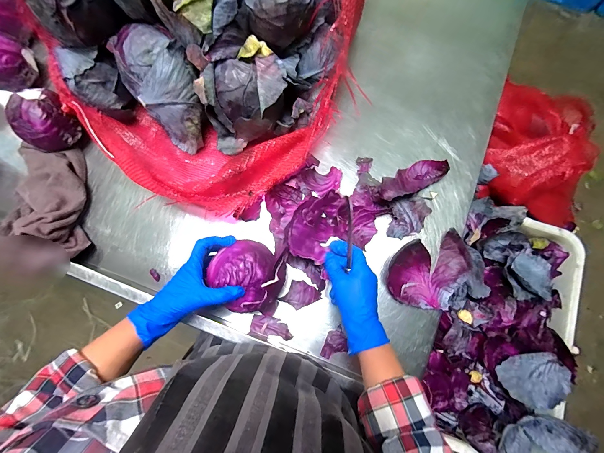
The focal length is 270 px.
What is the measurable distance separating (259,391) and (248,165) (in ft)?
1.073

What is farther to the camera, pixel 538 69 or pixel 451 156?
pixel 538 69

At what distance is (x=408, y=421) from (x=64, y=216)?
0.620 m

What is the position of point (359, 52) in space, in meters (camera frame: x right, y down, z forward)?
(0.124, -0.378, 0.579)

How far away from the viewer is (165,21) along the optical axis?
0.392 m

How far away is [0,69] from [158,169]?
34.1 cm

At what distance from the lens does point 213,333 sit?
44.5 centimetres

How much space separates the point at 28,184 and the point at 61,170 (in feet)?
0.210

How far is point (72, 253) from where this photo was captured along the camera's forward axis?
475 millimetres

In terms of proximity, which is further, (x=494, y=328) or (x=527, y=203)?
(x=527, y=203)

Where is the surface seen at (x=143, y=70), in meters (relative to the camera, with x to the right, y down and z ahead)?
(-0.265, -0.259, 0.444)

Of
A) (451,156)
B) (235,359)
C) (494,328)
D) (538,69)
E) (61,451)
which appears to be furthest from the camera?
(538,69)

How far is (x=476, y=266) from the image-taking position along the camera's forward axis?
2.067ft

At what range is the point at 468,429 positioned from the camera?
0.596 meters

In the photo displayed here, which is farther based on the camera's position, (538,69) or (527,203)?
(538,69)

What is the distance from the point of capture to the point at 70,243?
494 mm

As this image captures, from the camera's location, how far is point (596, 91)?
1175 mm

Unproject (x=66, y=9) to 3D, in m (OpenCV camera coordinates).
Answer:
(-0.346, -0.321, 0.393)

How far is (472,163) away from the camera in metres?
0.521

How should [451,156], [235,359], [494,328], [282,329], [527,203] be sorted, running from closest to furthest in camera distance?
[235,359] → [282,329] → [451,156] → [494,328] → [527,203]

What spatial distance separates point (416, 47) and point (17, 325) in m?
1.827

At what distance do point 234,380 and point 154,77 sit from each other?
0.469 metres

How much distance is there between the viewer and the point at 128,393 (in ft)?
0.689
